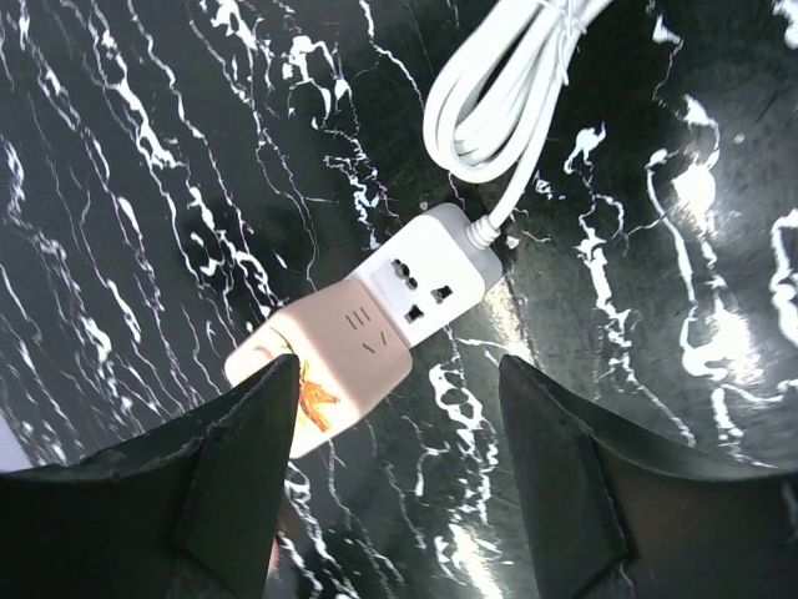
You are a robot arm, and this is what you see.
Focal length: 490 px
The distance separating the plug @ (428, 275) from the fingertips is 9 cm.
